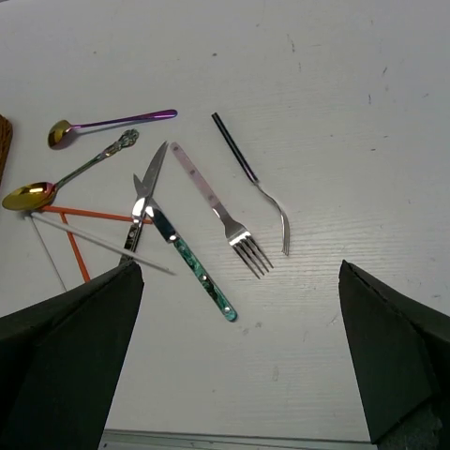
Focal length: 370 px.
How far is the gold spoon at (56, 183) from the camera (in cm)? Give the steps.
True size ~ 18.7 cm
Edge pixels: (9, 208), (135, 142)
Size in the image = sqrt((135 - 9)**2 + (208 - 142)**2) = 142 px
Distance from the camera = focal length * true size / size in the image = 370 * 18.7 / 142 = 48.7 cm
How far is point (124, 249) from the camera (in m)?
0.45
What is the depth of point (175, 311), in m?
0.41
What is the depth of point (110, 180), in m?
0.49
